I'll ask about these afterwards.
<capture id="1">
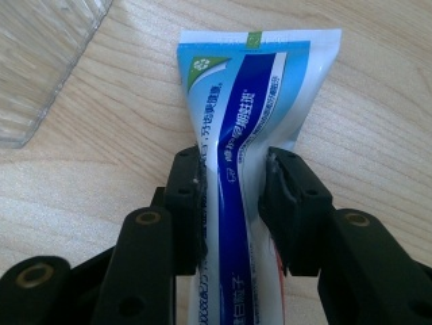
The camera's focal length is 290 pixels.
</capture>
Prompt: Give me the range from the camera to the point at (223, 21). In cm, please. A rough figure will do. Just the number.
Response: 12

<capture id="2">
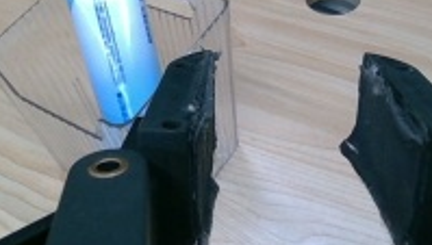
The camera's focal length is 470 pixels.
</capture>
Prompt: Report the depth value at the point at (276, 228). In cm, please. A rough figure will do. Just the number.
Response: 28

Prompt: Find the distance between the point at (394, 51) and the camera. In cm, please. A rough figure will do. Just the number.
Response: 36

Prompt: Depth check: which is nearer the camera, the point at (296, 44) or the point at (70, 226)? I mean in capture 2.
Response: point at (70, 226)

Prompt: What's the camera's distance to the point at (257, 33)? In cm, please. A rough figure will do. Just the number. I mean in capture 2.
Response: 40

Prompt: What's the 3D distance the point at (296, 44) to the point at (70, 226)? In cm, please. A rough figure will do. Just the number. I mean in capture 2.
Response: 34

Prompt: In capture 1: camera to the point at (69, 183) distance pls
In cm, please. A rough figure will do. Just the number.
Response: 12

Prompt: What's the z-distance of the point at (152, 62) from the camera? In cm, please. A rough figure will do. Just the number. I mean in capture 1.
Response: 12

